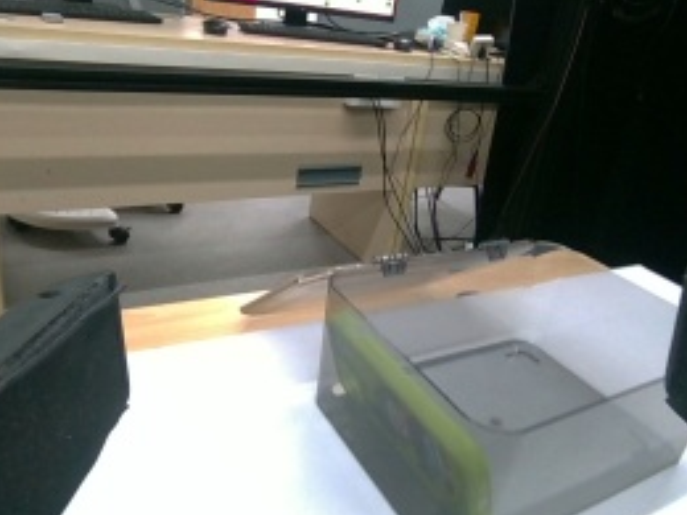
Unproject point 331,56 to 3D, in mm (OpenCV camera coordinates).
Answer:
(-31, -524, 1491)

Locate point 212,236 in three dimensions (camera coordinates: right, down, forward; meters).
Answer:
(-0.484, -0.078, 2.118)

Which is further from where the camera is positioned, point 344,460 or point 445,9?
point 445,9

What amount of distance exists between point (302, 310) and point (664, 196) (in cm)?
131.1

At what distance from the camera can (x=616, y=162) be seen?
1.608 meters

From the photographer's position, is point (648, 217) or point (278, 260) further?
point (278, 260)

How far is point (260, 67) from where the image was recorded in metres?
1.410

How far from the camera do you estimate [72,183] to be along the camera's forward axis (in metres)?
1.366

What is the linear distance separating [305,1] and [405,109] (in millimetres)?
465

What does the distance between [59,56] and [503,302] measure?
1.121 meters

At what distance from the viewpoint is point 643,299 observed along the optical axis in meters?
0.425

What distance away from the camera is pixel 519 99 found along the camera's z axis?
1.463 metres

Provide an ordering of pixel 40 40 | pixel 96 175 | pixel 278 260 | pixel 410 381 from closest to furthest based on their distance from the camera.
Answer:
pixel 410 381 < pixel 40 40 < pixel 96 175 < pixel 278 260

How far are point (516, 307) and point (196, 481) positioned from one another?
1.039 ft

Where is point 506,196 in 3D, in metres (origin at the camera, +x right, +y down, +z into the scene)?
(0.468, -0.175, 1.655)

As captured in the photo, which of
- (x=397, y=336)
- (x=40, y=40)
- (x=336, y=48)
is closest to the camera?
(x=397, y=336)

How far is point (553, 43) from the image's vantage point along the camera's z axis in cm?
145.1

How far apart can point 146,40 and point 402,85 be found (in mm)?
583

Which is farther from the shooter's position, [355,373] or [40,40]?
[40,40]

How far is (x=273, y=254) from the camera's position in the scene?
6.704 feet

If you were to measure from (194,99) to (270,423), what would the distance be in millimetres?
1165

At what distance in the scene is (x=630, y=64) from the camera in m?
1.489

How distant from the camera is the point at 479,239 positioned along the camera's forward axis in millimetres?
1746
